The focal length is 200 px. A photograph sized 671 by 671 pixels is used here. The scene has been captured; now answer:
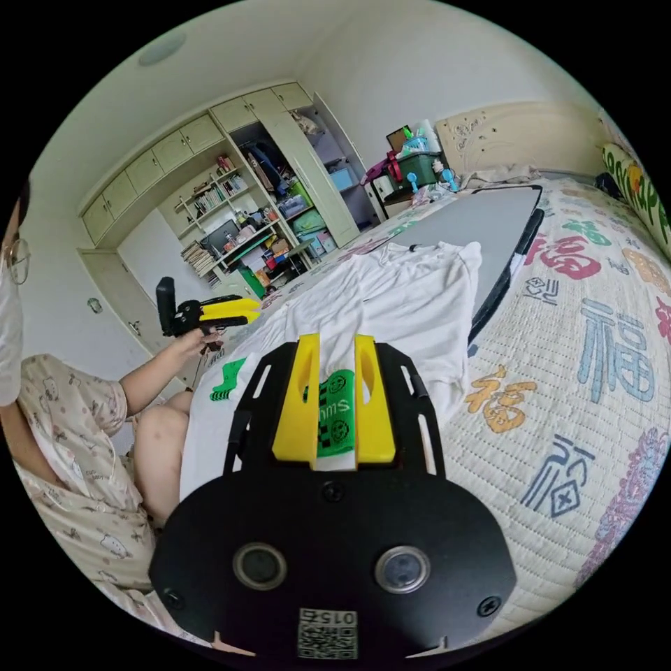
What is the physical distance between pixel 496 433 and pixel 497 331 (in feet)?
0.488

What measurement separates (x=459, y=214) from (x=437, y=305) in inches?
26.85

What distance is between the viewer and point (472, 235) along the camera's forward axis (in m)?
0.432

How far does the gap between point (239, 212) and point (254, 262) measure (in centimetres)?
92.3

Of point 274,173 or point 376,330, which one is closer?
point 376,330

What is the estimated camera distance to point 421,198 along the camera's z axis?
130.8 cm

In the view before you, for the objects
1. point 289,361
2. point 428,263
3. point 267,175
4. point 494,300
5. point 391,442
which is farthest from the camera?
point 267,175

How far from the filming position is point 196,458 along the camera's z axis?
312mm

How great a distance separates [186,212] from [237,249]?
1.273 metres

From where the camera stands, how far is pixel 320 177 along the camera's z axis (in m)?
2.338

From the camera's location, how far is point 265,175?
2.140 metres

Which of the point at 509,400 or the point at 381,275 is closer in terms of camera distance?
the point at 509,400

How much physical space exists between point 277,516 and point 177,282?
3866 mm

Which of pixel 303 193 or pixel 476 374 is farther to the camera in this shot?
pixel 303 193

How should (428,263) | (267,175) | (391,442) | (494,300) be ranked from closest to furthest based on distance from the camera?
(391,442) → (494,300) → (428,263) → (267,175)

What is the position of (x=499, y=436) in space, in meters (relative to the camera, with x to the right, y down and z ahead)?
(0.165, 0.093, 0.145)

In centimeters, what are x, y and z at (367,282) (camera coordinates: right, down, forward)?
(8.3, -16.4, 50.9)

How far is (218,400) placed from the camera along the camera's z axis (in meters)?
0.423

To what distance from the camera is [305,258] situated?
2859 millimetres

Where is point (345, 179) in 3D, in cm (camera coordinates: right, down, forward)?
(15.9, -274.7, 264.0)

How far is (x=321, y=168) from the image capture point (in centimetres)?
228.6

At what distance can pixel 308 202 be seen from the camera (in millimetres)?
2564

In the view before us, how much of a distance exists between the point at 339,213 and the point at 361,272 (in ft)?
9.220
